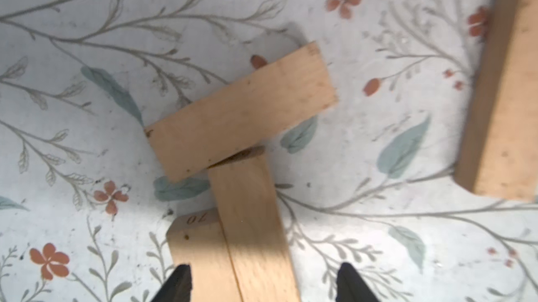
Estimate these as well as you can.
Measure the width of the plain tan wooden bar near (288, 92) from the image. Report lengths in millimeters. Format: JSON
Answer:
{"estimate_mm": 24}
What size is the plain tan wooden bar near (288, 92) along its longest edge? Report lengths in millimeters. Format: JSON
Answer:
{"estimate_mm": 74}
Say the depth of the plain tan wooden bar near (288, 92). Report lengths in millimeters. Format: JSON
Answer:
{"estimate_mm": 107}
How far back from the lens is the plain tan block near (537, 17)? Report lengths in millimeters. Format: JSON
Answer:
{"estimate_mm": 100}
